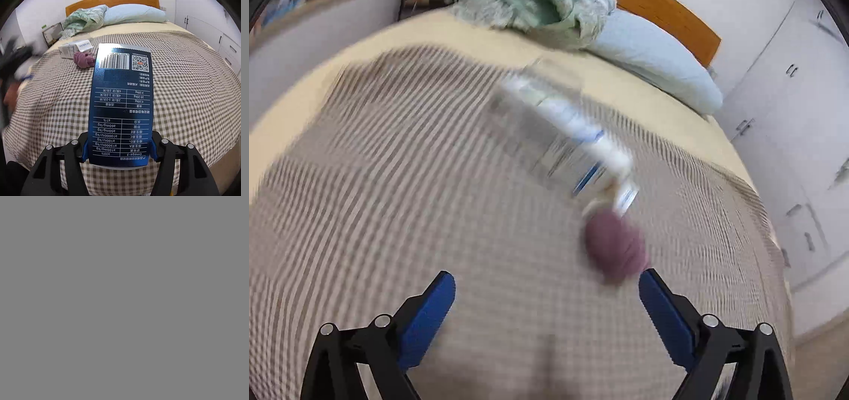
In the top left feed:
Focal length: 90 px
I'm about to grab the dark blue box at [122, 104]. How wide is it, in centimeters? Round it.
6 cm.
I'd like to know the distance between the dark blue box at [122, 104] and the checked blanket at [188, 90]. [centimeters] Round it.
22 cm.
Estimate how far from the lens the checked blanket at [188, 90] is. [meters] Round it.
0.20 m.
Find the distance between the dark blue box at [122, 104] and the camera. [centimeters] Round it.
9 cm.
